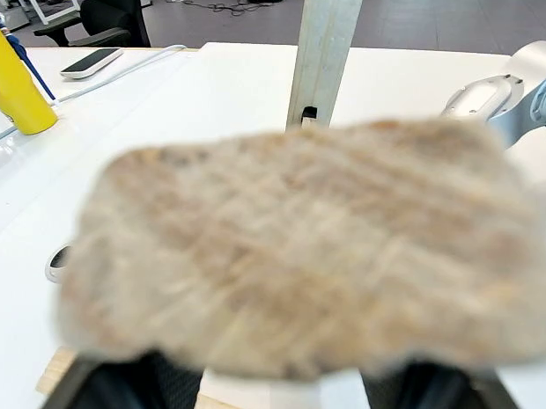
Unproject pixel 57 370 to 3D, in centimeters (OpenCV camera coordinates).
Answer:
(-17.7, 13.6, 21.0)

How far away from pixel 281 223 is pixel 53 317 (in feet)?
1.026

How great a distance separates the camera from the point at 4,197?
38.6 centimetres

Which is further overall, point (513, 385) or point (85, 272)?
point (513, 385)

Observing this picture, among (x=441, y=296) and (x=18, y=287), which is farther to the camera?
(x=18, y=287)

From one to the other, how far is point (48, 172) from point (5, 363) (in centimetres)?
28.0

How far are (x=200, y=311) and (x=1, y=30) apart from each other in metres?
0.632

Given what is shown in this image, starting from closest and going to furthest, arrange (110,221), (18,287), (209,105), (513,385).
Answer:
(110,221)
(513,385)
(18,287)
(209,105)

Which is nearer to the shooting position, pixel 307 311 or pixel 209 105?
pixel 307 311

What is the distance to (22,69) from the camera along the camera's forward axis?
1.518ft

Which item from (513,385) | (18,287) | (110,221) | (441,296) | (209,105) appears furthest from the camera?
(209,105)

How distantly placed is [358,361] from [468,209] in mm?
40

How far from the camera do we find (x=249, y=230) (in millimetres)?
66

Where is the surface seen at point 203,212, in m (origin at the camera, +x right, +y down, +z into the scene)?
(-0.019, 0.002, 0.074)

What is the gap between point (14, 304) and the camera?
27.3 cm

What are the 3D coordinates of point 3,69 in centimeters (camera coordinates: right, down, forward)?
(-43.0, -21.4, 43.6)

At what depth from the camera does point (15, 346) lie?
0.244 metres

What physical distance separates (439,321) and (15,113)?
2.201ft

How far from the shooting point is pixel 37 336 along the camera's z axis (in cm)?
24.9

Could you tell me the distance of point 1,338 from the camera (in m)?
0.250

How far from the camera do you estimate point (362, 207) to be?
0.065m

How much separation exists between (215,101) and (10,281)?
0.399 m

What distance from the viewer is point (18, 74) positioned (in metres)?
0.459
